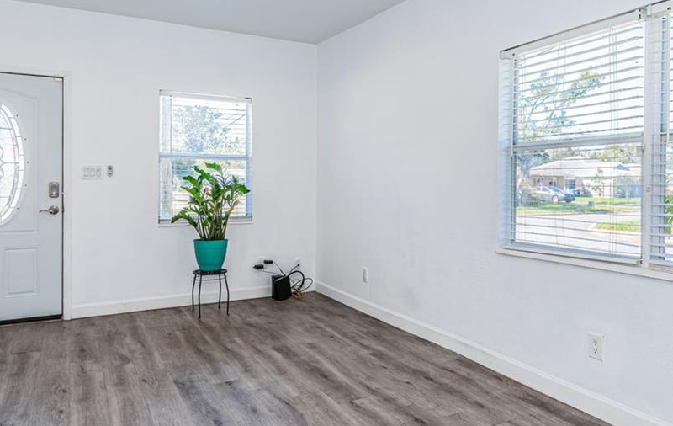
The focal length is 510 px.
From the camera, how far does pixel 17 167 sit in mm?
4392

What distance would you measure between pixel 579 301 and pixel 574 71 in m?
1.26

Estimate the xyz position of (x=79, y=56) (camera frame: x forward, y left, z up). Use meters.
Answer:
(4.52, 2.22, 1.37)

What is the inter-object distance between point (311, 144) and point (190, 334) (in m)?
2.35

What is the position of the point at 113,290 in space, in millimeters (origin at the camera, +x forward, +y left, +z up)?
(4765, 1986, -677)

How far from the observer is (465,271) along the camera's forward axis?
11.5 ft

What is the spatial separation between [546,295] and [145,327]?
10.4ft

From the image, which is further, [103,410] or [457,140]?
[457,140]

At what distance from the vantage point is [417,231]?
3985 mm

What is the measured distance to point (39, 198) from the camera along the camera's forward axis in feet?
14.7

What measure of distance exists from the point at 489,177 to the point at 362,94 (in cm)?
180

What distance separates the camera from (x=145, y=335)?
4.17 metres

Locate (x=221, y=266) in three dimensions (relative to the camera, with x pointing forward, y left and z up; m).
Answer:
(4.80, 1.04, -0.48)

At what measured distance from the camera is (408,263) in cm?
411

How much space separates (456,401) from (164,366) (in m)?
1.90

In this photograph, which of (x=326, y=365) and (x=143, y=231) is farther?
(x=143, y=231)

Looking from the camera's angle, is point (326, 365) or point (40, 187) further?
point (40, 187)

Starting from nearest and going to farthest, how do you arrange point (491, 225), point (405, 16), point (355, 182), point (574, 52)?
point (574, 52) → point (491, 225) → point (405, 16) → point (355, 182)

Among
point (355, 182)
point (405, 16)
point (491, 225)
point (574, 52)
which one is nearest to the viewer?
point (574, 52)

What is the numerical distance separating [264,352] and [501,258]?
179 centimetres

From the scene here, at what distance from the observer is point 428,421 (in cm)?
266

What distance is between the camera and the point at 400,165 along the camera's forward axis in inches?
164

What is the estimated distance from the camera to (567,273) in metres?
2.76
